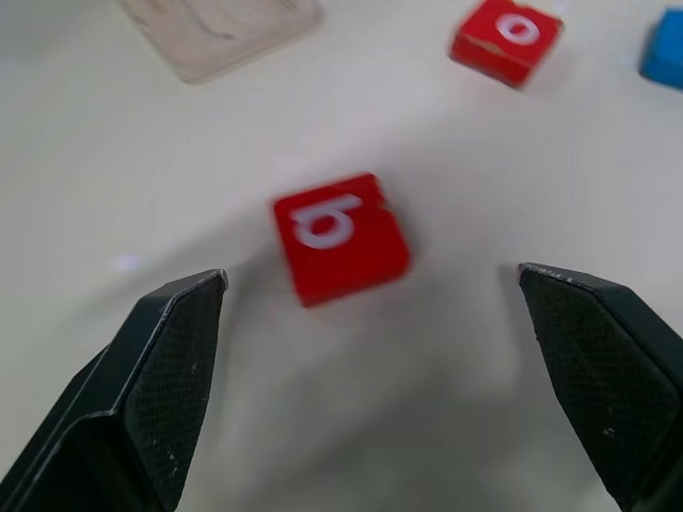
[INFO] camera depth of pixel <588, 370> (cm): 7.5
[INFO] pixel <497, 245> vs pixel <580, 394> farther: pixel <497, 245>
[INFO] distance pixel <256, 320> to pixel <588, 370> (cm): 7.4
